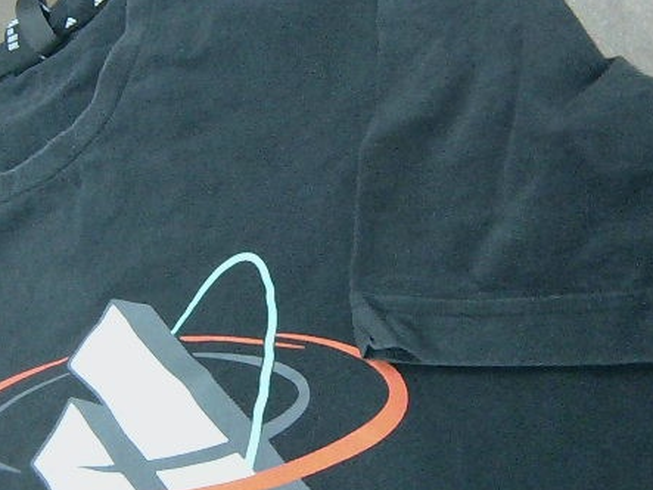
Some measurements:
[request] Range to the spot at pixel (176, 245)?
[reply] 12.3in
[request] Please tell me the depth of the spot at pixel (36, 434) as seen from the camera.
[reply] 12.8in
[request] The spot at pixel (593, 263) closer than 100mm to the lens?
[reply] no
